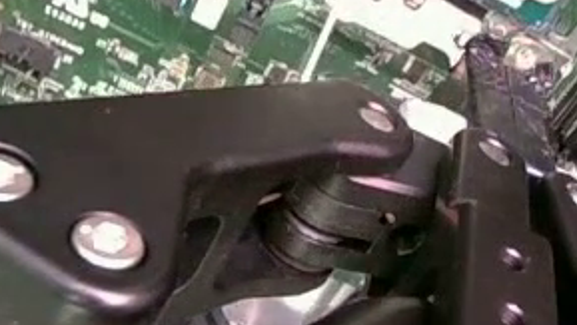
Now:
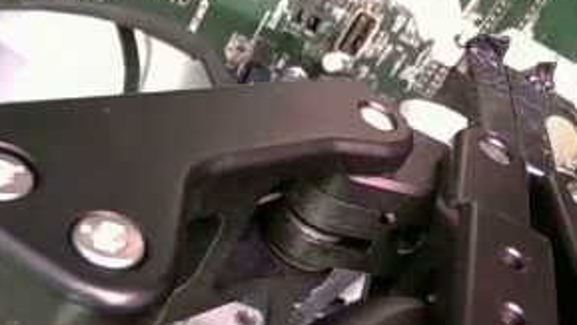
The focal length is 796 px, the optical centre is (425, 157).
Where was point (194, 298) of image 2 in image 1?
on the gripper
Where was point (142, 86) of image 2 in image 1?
hidden
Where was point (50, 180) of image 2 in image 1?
on the gripper
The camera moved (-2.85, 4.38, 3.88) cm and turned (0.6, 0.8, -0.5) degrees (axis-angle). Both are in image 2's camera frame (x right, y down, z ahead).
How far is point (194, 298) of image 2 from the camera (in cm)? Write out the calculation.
Match in image 1: it moves with the camera, so can't triangulate
Estimated depth: about 9.8 cm
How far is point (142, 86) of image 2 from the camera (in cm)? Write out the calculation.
Match in image 1: hidden, so can't triangulate
Estimated depth: about 23.9 cm
